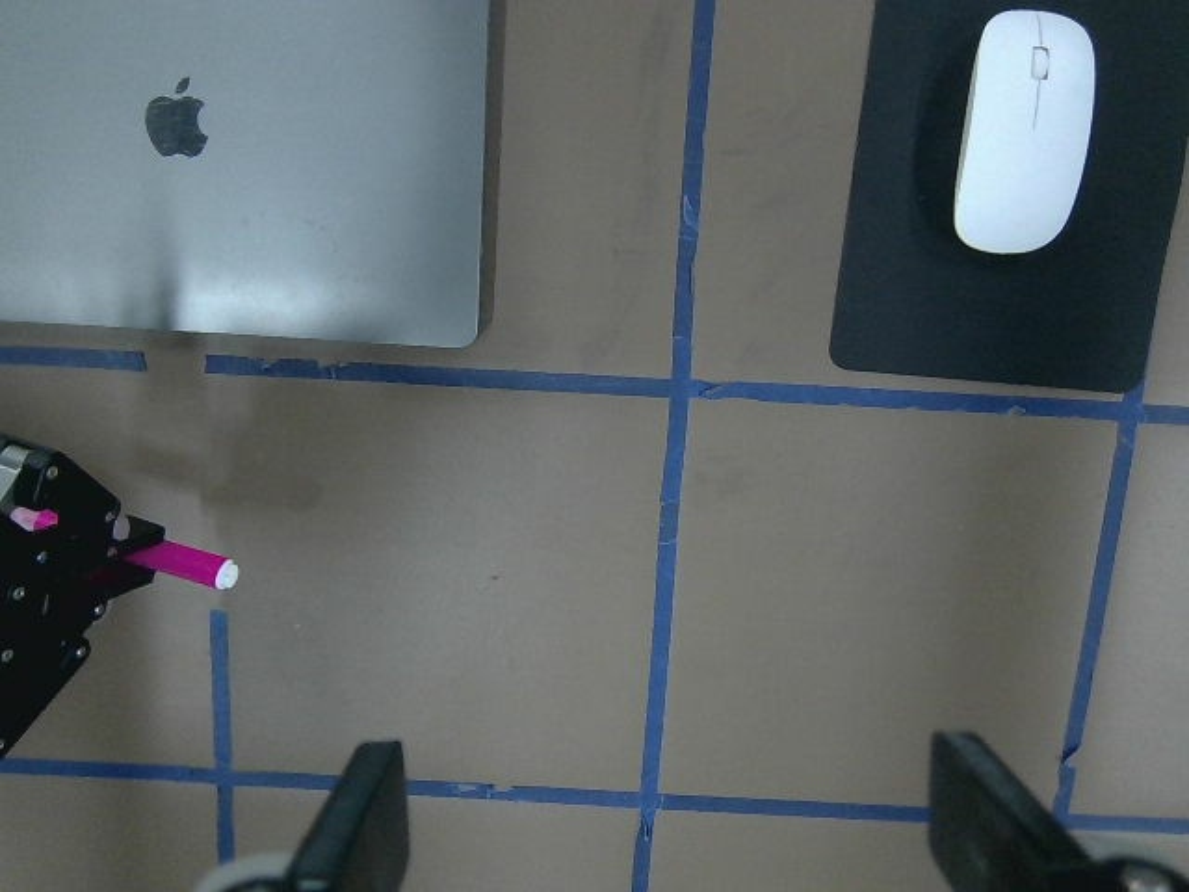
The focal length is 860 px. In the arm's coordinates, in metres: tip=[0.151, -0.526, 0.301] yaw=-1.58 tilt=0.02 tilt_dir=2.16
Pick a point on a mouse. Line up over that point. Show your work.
Mouse: pixel (1030, 103)
Spot straight below the gripper: (629, 485)
Error right in the picture ≈ 0.190 m
Error up in the picture ≈ 0.184 m
Picture right, in the arm's axes = (cos(yaw), sin(yaw)) = (cos(-1.58), sin(-1.58)) = (-0.009, -1.000)
Picture up, in the arm's axes = (-sin(yaw), cos(yaw)) = (1.000, -0.009)
Move = error right × picture right + error up × picture up = 0.190 × (-0.009, -1.000) + 0.184 × (1.000, -0.009) = (0.182, -0.192) m
Goal = tip + move = (0.151, -0.526) + (0.182, -0.192) = (0.333, -0.718) m
Length of the move = √(0.182² + (-0.192)²) = 0.265 m
Already lined up (within 0.02 m)? 0.265 ≥ 0.02, so no
